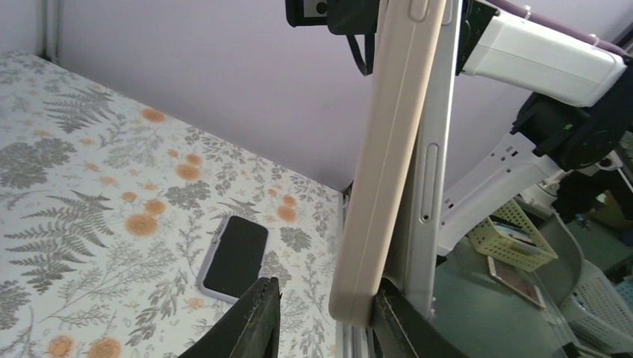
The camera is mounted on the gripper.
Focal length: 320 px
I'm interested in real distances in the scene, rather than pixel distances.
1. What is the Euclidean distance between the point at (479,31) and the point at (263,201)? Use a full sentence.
A straight line from the point at (479,31) to the point at (263,201) would be 45.9cm long.
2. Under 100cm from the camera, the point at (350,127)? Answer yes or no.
Yes
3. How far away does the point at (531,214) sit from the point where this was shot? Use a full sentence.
The depth at the point at (531,214) is 102.2cm.
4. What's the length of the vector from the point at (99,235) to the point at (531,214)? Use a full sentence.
A straight line from the point at (99,235) to the point at (531,214) would be 114.2cm long.
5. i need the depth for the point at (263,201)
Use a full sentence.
The point at (263,201) has a depth from the camera of 61.8cm.
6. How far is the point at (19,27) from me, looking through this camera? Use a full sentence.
As far as I can tell, the point at (19,27) is 60.0cm from the camera.
